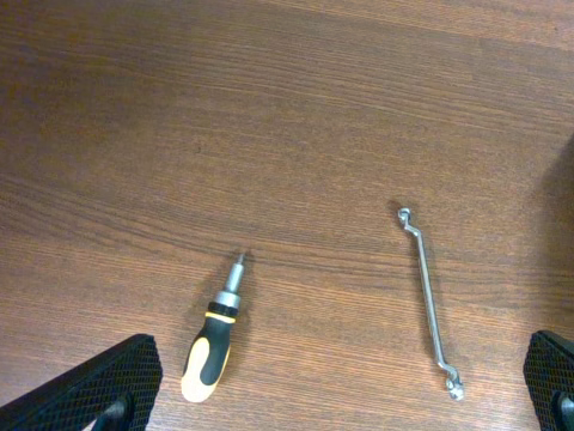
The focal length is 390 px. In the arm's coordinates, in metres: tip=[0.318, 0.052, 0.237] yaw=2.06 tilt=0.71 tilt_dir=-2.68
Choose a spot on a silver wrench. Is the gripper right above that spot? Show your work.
Silver wrench: pixel (455, 384)
Where the gripper would land: (336, 327)
Offset right in the image ~ 0.097 m
Offset up in the image ~ -0.044 m
Image right, in the arm's axes = (cos(yaw), sin(yaw)) = (cos(2.06), sin(2.06)) = (-0.470, 0.883)
Image up, in the arm's axes = (-sin(yaw), cos(yaw)) = (-0.883, -0.470)
Move = offset right * image right + offset up * image up = 0.097 * (-0.470, 0.883) + (-0.044) * (-0.883, -0.470) = (-0.007, 0.106) m
Target = tip + move = (0.318, 0.052) + (-0.007, 0.106) = (0.311, 0.158) m
Length of the move = sqrt((-0.007)**2 + 0.106**2) = 0.106 m
Lined up (within 0.02 m)? 0.106 >= 0.02, so no
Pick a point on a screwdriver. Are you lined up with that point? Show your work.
Screwdriver: pixel (209, 348)
Where the gripper would land: (336, 327)
Offset right in the image ~ -0.098 m
Offset up in the image ~ -0.017 m
Image right, in the arm's axes = (cos(yaw), sin(yaw)) = (cos(2.06), sin(2.06)) = (-0.470, 0.883)
Image up, in the arm's axes = (-sin(yaw), cos(yaw)) = (-0.883, -0.470)
Move = offset right * image right + offset up * image up = -0.098 * (-0.470, 0.883) + (-0.017) * (-0.883, -0.470) = (0.061, -0.079) m
Target = tip + move = (0.318, 0.052) + (0.061, -0.079) = (0.379, -0.027) m
Length of the move = sqrt(0.061**2 + (-0.079)**2) = 0.100 m
Lined up (within 0.02 m)? 0.100 >= 0.02, so no
